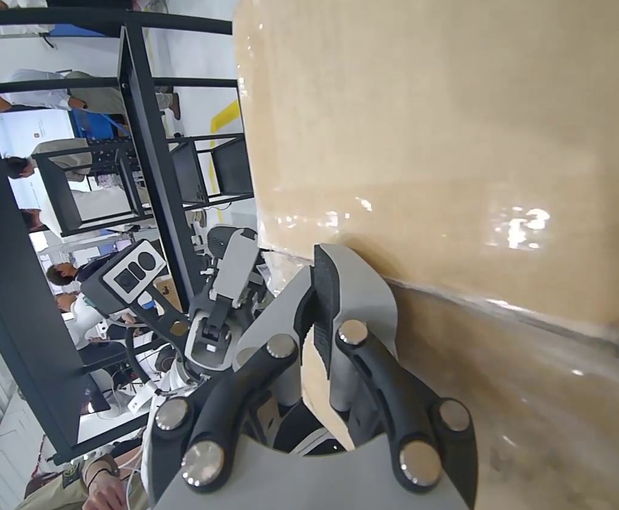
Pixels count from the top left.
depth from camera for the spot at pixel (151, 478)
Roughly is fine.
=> 61 mm
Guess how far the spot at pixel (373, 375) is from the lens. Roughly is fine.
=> 74 mm
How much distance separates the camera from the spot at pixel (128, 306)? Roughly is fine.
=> 246 mm
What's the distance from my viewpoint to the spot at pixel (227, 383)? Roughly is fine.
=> 75 mm
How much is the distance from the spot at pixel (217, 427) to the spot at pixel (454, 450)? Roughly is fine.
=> 52 mm
